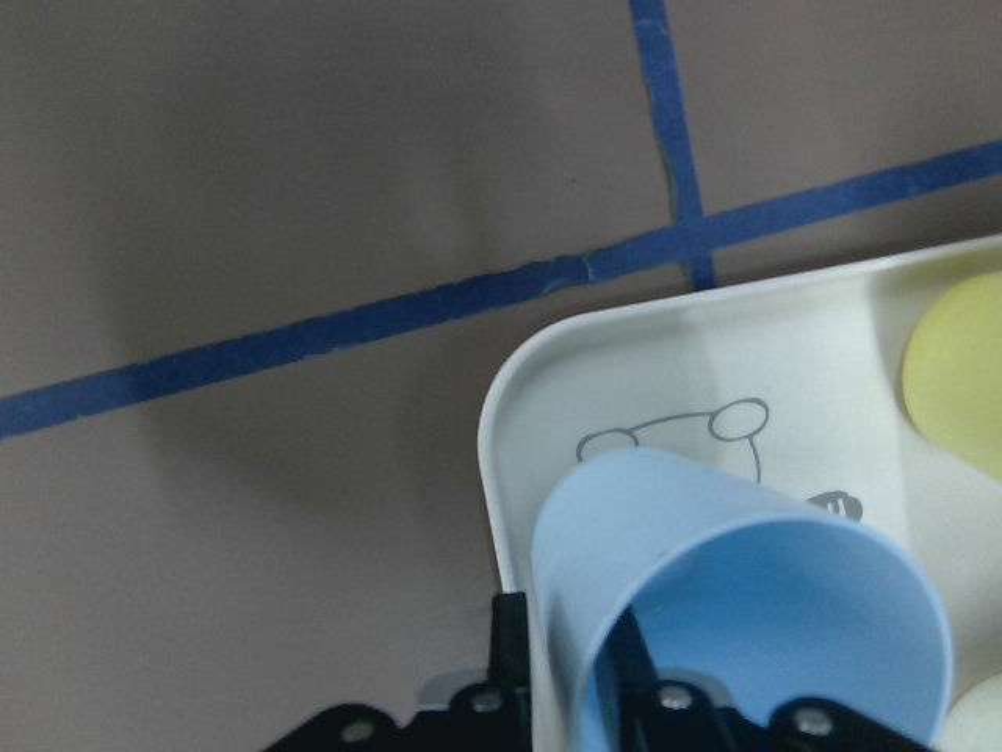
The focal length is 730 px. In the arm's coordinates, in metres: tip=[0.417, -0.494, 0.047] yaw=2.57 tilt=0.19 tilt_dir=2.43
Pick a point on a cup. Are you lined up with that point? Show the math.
Cup: pixel (738, 629)
Where the gripper would land: (522, 566)
Gap right in the picture ≈ 0.051 m
Gap up in the picture ≈ -0.011 m
Picture right, in the arm's axes = (cos(yaw), sin(yaw)) = (cos(2.57), sin(2.57)) = (-0.841, 0.541)
Picture up, in the arm's axes = (-sin(yaw), cos(yaw)) = (-0.541, -0.841)
Move = gap right · picture right + gap up · picture up = 0.051 · (-0.841, 0.541) + (-0.011) · (-0.541, -0.841) = (-0.037, 0.037) m
New position = tip + move = (0.417, -0.494) + (-0.037, 0.037) = (0.380, -0.457) m
Length of the move = √((-0.037)² + 0.037²) = 0.052 m
Lined up (within 0.02 m)? 0.052 ≥ 0.02, so no
